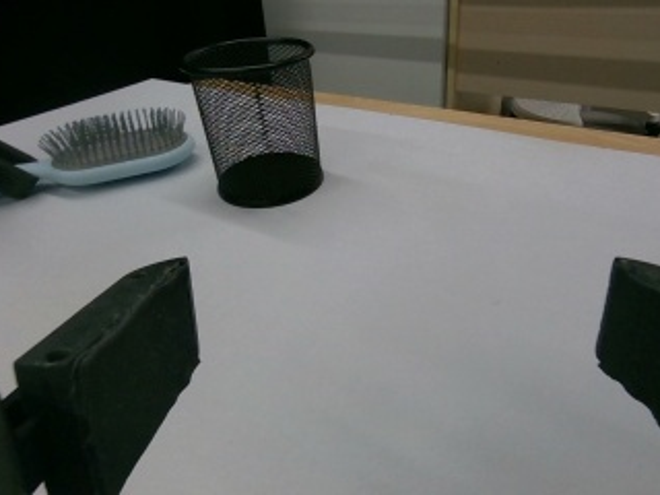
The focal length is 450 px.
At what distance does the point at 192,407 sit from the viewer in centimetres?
18.9

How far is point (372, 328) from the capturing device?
0.215m

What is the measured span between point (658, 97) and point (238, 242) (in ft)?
4.382

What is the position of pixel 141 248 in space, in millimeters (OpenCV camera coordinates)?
(-120, 1, 294)

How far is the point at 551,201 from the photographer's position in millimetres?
296

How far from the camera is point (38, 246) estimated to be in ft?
1.017

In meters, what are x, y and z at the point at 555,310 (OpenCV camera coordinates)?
(0.110, 0.031, 0.212)

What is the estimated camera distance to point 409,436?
0.550ft

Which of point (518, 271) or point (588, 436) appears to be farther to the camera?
point (518, 271)

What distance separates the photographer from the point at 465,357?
19.5cm

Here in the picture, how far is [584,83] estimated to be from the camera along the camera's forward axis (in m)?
1.236

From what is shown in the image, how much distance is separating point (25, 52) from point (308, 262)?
139.6 cm

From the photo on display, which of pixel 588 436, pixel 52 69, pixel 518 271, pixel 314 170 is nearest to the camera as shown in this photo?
pixel 588 436

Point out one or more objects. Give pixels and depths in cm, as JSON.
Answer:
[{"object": "brush", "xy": [114, 145], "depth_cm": 39.0}]

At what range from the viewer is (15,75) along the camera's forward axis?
4.133ft

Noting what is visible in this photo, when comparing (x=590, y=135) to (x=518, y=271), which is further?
(x=590, y=135)

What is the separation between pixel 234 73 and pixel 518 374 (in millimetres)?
225

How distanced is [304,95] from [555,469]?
0.829 feet
